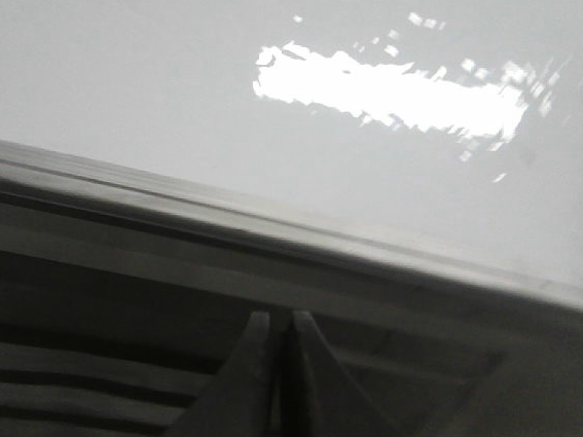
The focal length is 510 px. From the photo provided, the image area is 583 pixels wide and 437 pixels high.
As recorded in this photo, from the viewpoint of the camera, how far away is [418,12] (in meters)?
0.285

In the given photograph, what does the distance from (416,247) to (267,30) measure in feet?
0.450

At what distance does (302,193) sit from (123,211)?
8.7 cm

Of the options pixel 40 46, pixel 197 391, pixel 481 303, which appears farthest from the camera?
pixel 197 391

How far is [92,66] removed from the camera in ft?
0.797

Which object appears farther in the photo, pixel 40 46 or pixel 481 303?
pixel 481 303

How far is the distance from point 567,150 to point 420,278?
4.64 inches

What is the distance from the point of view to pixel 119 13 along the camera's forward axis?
0.250 meters

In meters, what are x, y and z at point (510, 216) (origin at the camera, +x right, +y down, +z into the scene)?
(0.119, -0.001, 0.280)

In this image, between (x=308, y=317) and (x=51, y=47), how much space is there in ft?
0.670

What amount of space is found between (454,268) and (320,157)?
0.089m

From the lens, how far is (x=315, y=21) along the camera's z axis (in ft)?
0.890

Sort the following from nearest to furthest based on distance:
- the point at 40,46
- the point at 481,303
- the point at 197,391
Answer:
the point at 40,46
the point at 481,303
the point at 197,391

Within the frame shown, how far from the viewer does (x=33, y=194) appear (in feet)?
0.725

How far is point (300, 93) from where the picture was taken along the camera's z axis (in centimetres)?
26.4

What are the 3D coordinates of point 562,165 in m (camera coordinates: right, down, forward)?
(0.153, -0.030, 0.290)

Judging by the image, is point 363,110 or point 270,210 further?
point 363,110

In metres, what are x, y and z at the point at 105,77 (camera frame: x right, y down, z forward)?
(-0.090, -0.068, 0.243)

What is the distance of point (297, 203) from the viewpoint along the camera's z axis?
10.03 inches

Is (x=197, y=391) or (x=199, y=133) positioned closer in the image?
(x=199, y=133)

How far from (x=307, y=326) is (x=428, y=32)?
23.1 centimetres

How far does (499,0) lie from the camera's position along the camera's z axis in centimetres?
29.5

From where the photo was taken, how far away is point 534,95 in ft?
0.959
